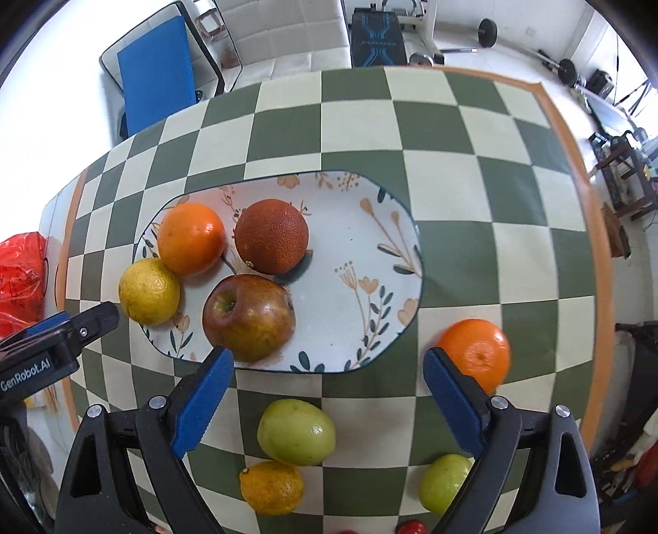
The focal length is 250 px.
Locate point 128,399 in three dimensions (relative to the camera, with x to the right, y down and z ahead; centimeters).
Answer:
(-25.7, 15.6, 22.4)

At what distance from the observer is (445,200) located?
202 mm

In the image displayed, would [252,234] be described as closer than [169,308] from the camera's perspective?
Yes

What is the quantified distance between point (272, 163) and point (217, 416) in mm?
257

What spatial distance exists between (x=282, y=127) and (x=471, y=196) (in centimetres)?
20.4

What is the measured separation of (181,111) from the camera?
0.879ft

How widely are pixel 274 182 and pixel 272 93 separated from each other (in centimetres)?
15.7

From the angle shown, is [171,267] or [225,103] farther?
[225,103]

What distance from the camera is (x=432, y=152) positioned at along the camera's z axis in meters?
0.209

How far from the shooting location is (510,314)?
0.181 meters

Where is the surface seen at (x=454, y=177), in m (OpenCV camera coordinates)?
(0.120, -0.095, 0.203)

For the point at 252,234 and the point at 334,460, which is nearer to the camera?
the point at 252,234

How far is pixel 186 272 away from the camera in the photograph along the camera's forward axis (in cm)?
18.5

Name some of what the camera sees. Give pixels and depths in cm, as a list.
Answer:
- floral plate (370, 255): 19.7 cm
- yellow citrus (148, 293): 16.7 cm
- yellow-orange citrus (271, 486): 15.0 cm
- green fruit (296, 431): 15.1 cm
- red apple (249, 317): 14.7 cm

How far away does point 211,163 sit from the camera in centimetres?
24.2

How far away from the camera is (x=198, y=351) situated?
0.194 meters

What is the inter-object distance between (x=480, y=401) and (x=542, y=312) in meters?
0.187

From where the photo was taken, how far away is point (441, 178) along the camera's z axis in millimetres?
205
